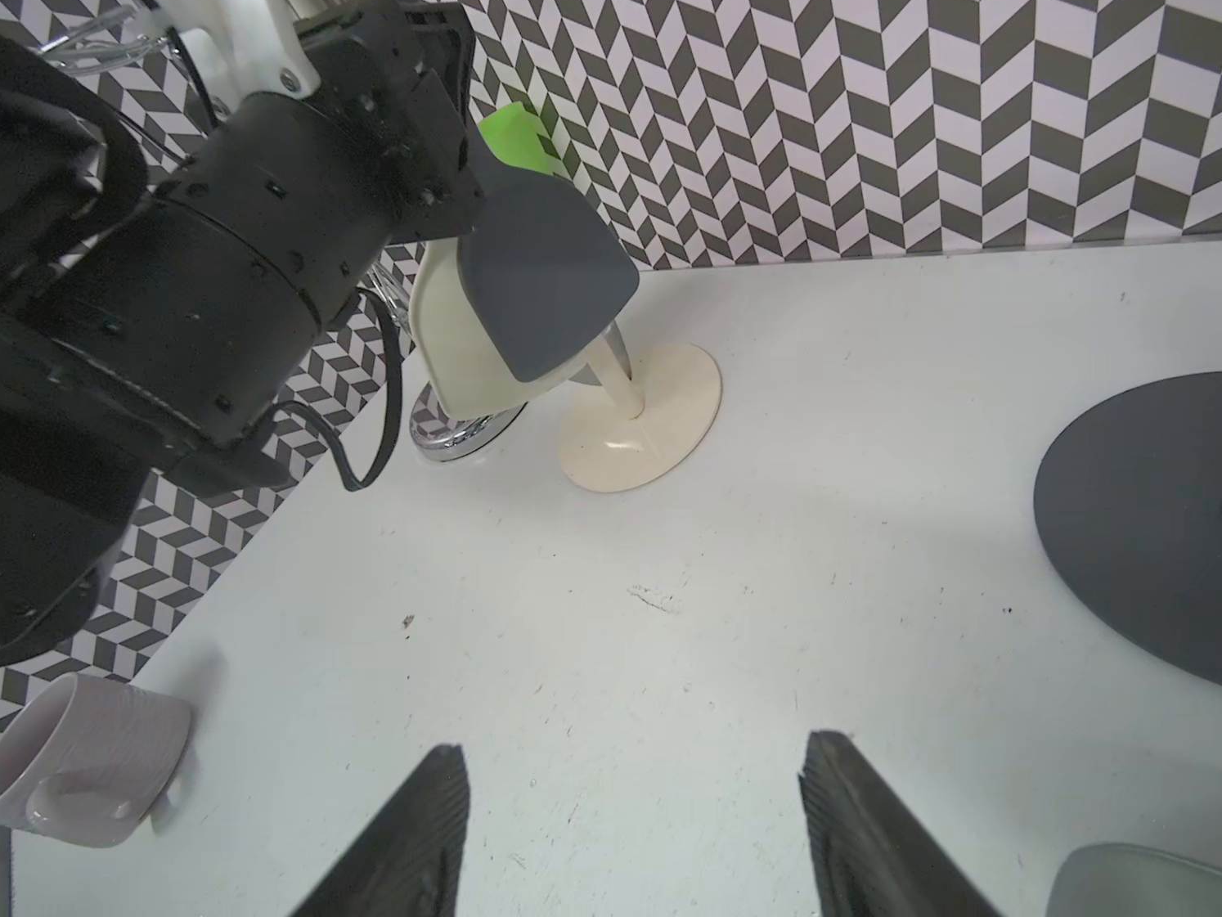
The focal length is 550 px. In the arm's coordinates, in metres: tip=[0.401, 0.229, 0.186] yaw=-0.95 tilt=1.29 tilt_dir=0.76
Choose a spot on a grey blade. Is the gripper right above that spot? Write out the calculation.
Grey blade: at (540, 284)
Going straight down, the gripper lands at: (799, 912)
Error right in the image ≈ -0.056 m
Error up in the image ≈ 0.257 m
Image right, in the arm's axes = (cos(yaw), sin(yaw)) = (cos(-0.95), sin(-0.95)) = (0.582, -0.813)
Image up, in the arm's axes = (-sin(yaw), cos(yaw)) = (0.813, 0.582)
Move = error right × image right + error up × image up = -0.056 × (0.582, -0.813) + 0.257 × (0.813, 0.582) = (0.176, 0.195) m
New position = tip + move = (0.401, 0.229) + (0.176, 0.195) = (0.577, 0.424) m
Length of the move = √(0.176² + 0.195²) = 0.263 m
Lined up (within 0.02 m)? 0.263 ≥ 0.02, so no
